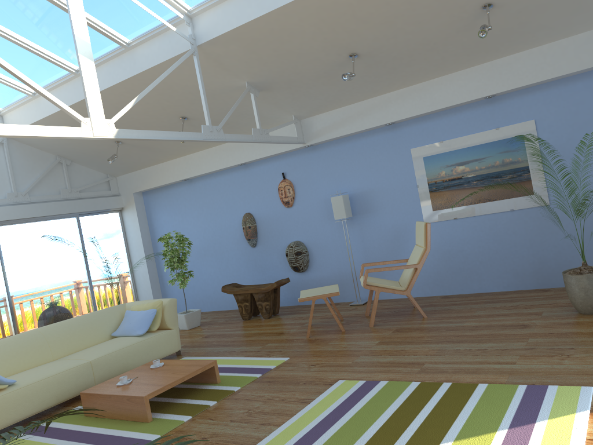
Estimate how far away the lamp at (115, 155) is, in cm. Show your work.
Edge pixels: (120, 141), (110, 164)
Real size ≈ 37.3 cm
Apparent size = √((120 − 110)² + (164 − 141)²) = 25 px
Focal length ≈ 510 px
Depth = focal length × real size / apparent size = 510 × 37.3 / 25 = 760.9 cm
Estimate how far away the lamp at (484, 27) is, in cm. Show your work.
Edge pixels: (489, 3), (483, 38)
Real size ≈ 32.4 cm
Apparent size = √((489 − 483)² + (38 − 3)²) = 36 px
Depth = focal length × real size / apparent size = 510 × 32.4 / 36 = 459.0 cm
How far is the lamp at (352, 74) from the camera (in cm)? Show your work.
Edge pixels: (356, 53), (346, 81)
Real size ≈ 30.9 cm
Apparent size = √((356 − 346)² + (81 − 53)²) = 30 px
Depth = focal length × real size / apparent size = 510 × 30.9 / 30 = 525.3 cm
